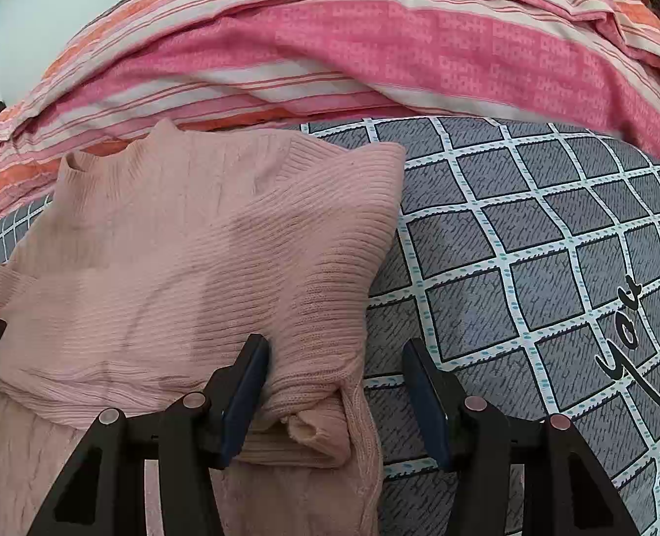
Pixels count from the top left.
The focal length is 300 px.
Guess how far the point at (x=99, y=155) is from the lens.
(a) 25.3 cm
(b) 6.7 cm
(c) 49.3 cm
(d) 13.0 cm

(a)

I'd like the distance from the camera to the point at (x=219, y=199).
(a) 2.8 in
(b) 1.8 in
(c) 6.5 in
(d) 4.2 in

(c)

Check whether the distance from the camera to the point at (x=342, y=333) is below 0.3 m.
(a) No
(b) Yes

(b)

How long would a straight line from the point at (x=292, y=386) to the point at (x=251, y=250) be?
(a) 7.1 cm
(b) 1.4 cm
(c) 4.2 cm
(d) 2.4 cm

(a)

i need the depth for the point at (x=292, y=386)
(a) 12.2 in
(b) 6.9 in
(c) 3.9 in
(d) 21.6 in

(c)

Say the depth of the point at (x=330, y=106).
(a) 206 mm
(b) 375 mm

(a)

